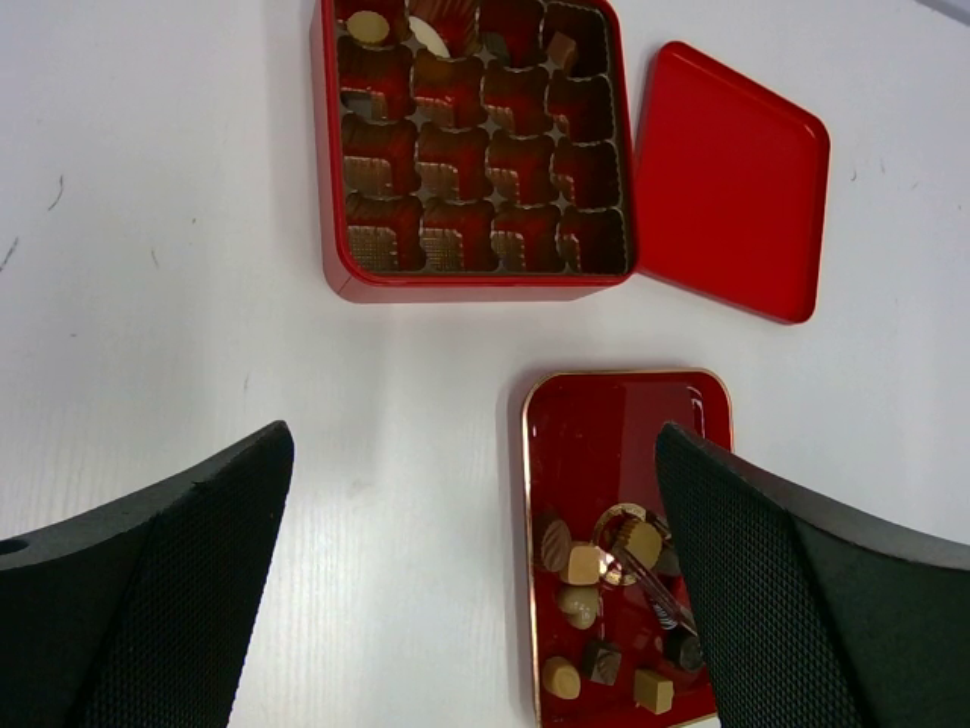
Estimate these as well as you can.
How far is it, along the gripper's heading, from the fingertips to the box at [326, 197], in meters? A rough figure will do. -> 0.19 meters
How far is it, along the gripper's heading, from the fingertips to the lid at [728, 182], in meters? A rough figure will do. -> 0.33 meters
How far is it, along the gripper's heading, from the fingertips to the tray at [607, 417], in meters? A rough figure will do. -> 0.15 meters
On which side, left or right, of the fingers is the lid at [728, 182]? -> right
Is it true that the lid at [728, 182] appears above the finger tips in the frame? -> yes
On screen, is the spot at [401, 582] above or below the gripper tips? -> below
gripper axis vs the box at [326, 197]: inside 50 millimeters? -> no
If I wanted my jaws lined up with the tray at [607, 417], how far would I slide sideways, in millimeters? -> right 87 millimeters
